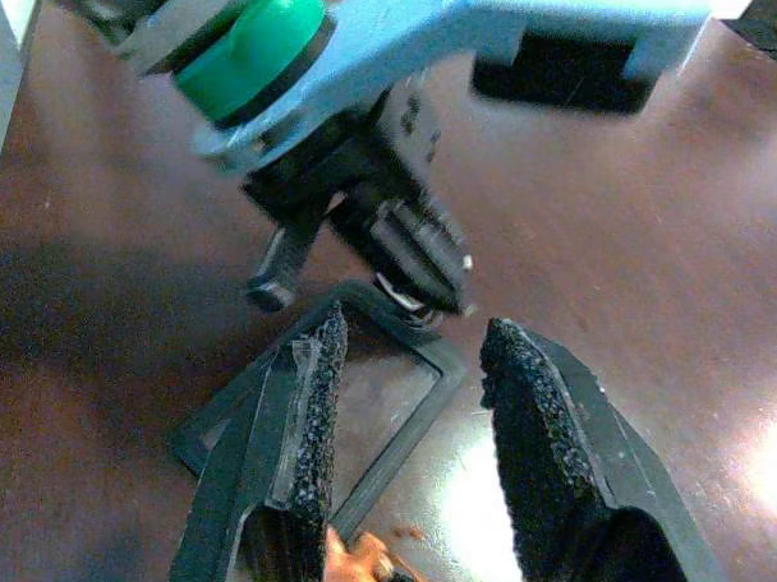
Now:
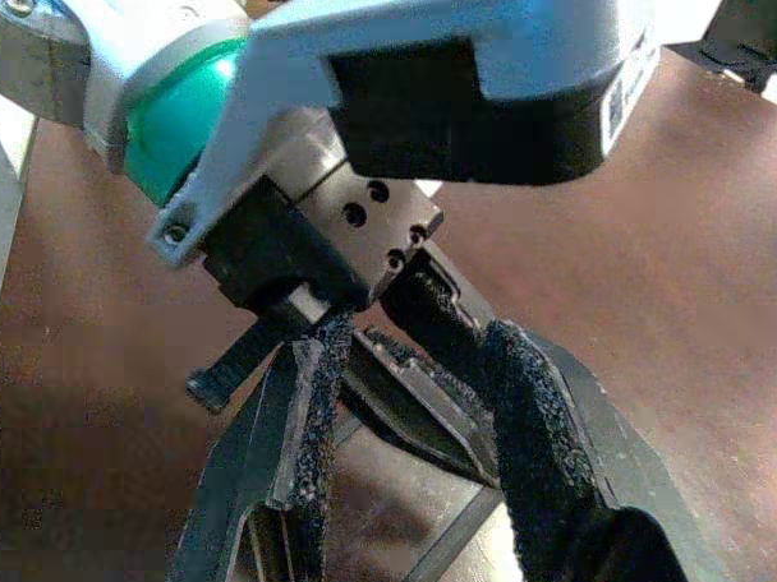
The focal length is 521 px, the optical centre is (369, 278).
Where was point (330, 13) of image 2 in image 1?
moved
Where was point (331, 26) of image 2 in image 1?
moved
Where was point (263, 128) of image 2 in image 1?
moved
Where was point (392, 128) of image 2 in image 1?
moved
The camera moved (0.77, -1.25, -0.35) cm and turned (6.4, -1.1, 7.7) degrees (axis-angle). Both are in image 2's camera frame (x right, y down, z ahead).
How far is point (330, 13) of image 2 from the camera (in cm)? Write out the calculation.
Match in image 1: it moved, so can't triangulate
Depth by eye ≈ 6.6 cm
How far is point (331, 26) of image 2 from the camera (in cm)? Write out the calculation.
Match in image 1: it moved, so can't triangulate
Depth by eye ≈ 6.7 cm
